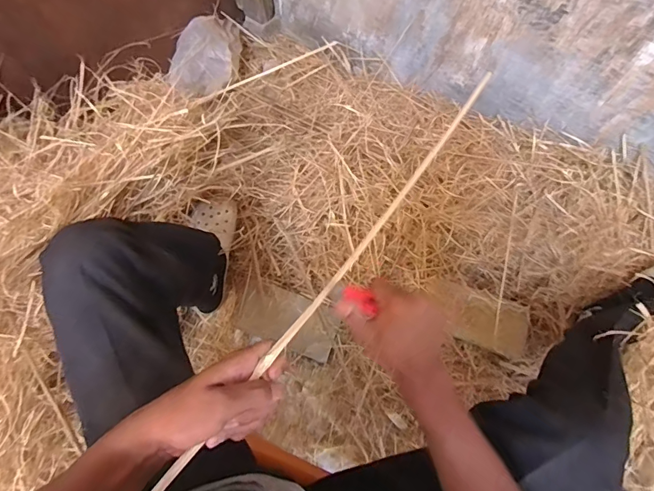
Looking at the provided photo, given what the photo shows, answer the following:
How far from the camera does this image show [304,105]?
1.084 m

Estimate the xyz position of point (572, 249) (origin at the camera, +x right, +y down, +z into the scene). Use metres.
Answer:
(0.465, 0.005, 0.803)

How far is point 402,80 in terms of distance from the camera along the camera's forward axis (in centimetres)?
98.1

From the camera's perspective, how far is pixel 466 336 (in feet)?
2.765

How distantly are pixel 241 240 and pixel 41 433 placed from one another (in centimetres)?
46.6

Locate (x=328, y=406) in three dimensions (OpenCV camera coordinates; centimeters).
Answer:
(0.4, 31.9, 86.7)

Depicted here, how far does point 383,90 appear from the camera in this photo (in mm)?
1004

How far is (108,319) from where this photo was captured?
480mm

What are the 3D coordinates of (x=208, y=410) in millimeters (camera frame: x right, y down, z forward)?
(-92, 126, 333)

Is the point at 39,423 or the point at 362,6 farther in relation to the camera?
the point at 362,6

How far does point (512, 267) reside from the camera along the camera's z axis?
0.872m

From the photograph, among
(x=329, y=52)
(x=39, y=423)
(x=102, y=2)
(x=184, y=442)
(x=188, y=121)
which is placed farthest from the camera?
(x=329, y=52)

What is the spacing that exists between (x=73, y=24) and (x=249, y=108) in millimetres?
394

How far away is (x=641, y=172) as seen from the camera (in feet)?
2.463

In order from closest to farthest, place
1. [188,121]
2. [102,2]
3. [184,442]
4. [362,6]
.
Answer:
[184,442] → [188,121] → [102,2] → [362,6]

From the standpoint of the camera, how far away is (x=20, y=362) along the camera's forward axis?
0.624 metres

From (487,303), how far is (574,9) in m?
0.526

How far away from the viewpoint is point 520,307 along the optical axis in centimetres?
82.6

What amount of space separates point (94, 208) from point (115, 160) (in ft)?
0.287

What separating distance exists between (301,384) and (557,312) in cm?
52.0

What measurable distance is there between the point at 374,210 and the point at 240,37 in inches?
25.13

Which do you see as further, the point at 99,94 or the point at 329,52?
the point at 329,52

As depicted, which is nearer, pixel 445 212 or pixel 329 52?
pixel 445 212
